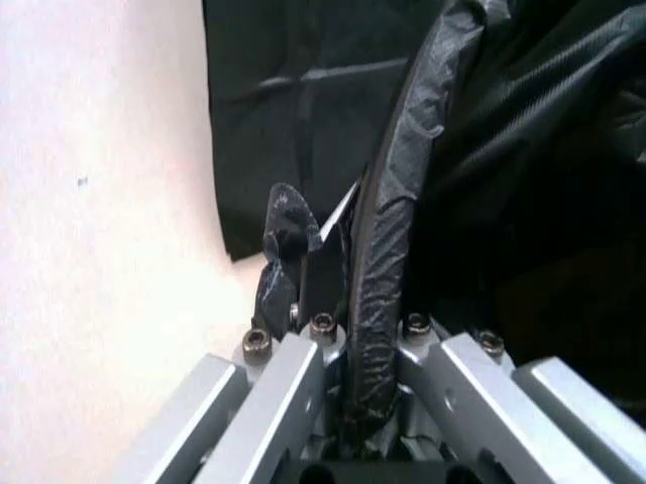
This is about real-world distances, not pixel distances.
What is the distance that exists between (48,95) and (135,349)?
0.600 ft

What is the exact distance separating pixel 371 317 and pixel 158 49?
10.52 inches

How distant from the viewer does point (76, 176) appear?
27.0 centimetres

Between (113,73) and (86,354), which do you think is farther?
(86,354)

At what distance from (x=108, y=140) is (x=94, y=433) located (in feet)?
0.73

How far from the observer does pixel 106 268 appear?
296 millimetres

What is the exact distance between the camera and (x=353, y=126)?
0.31m

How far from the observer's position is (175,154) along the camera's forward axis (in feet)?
0.96

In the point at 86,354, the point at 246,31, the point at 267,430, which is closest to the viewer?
the point at 267,430

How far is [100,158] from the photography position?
10.74 inches

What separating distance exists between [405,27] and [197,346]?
0.32 metres

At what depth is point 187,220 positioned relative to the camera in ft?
1.02

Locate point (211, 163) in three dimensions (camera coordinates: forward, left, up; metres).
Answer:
(0.305, 0.102, 0.056)

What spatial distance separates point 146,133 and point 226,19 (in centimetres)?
10.2

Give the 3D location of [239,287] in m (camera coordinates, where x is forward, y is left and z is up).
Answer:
(0.347, 0.086, -0.035)

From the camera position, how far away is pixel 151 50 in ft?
0.87

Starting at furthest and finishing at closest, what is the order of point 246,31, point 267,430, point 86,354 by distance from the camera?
point 86,354, point 246,31, point 267,430

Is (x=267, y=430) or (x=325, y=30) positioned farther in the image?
(x=325, y=30)

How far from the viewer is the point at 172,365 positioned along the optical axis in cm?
34.2

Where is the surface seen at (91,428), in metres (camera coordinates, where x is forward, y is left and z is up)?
(0.328, 0.232, -0.140)

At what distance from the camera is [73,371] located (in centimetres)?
30.8

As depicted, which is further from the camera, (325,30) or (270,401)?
(325,30)

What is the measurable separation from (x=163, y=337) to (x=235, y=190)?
0.14m
